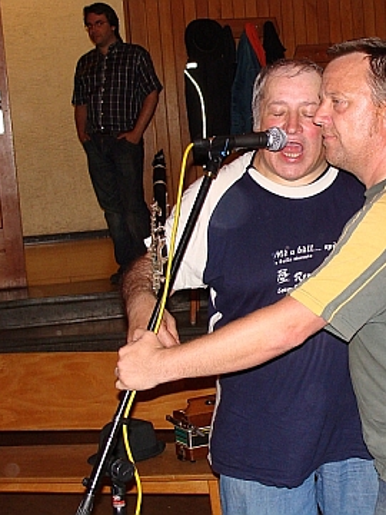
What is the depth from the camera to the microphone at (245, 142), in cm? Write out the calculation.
Edges: (193, 151), (286, 138)
Physical span across the line of sight ≈ 19.1 cm
Span in the image = √((286 − 193)² + (151 − 138)²) = 94 px
Focal length ≈ 990 px
Depth = focal length × physical span / span in the image = 990 × 19.1 / 94 = 201.2 cm
